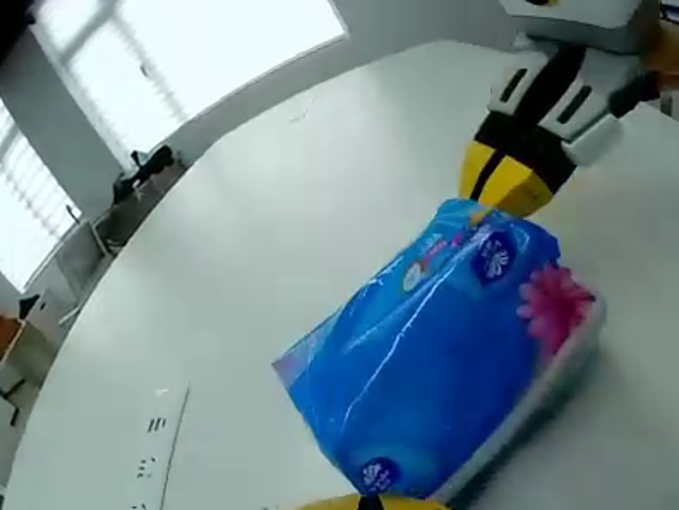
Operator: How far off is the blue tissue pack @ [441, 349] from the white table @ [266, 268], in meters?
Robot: 0.280 metres
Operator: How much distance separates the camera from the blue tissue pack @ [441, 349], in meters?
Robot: 0.114 metres
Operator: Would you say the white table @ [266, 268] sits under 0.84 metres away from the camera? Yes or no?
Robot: yes
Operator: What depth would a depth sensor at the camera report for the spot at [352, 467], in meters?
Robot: 0.102 metres
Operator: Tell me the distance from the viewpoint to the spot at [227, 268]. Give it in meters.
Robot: 0.423 metres
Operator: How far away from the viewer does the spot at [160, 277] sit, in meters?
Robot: 0.547 metres
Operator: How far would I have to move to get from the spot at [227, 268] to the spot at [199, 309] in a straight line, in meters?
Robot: 0.063 metres
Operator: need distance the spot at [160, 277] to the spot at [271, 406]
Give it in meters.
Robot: 0.414 metres
